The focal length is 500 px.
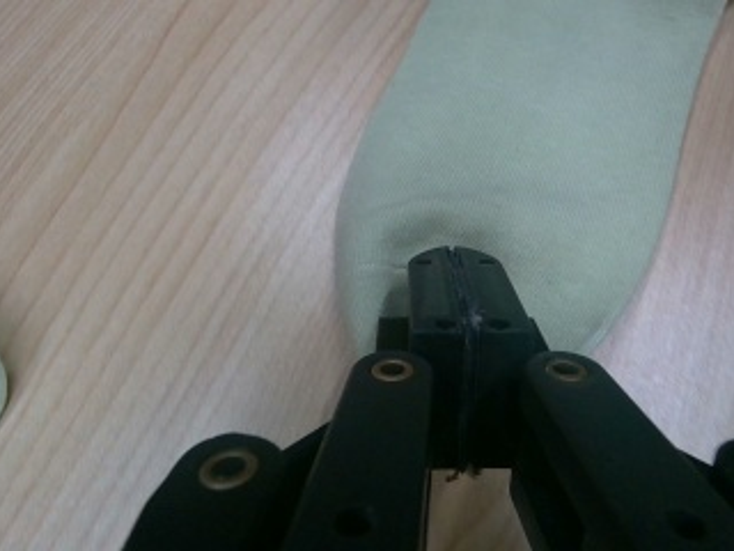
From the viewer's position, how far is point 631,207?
0.377 feet

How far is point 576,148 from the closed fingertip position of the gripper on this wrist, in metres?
0.049

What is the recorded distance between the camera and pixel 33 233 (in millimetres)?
137

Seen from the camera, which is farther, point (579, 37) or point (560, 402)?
point (579, 37)

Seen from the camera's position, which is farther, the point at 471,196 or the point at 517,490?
the point at 471,196

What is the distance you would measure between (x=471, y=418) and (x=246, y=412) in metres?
0.054

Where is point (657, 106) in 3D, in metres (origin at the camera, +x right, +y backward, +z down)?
(0.077, -0.125, -0.045)

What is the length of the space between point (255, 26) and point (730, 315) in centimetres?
15.3

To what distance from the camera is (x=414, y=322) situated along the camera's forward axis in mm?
78

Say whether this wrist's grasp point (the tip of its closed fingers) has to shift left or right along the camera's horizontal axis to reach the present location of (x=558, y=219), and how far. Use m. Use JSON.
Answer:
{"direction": "right", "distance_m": 0.021}

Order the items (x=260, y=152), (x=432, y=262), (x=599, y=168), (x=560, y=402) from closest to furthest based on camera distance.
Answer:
(x=560, y=402), (x=432, y=262), (x=599, y=168), (x=260, y=152)

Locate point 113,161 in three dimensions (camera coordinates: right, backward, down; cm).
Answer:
(-7.0, -14.3, -3.2)

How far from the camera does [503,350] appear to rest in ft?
0.245

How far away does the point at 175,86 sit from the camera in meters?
0.151

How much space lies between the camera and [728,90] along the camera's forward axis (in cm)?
12.6

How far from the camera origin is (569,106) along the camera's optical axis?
4.99 inches

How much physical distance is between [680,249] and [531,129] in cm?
4.5

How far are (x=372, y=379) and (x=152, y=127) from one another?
0.371 feet

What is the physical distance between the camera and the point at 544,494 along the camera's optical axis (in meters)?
0.065

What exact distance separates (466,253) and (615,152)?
5.6 centimetres

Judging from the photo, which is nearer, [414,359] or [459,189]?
[414,359]

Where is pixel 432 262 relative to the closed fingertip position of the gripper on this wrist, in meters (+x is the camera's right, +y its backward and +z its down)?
(-0.006, 0.016, -0.009)

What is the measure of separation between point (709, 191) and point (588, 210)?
0.042m

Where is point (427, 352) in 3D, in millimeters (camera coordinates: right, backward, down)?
(10, -77, 12)

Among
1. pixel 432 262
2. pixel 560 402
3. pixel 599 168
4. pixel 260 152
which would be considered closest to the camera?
pixel 560 402

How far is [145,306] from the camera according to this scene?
0.124m

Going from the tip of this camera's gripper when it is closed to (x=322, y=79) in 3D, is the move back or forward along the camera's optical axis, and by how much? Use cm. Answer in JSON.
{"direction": "forward", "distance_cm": 3.3}
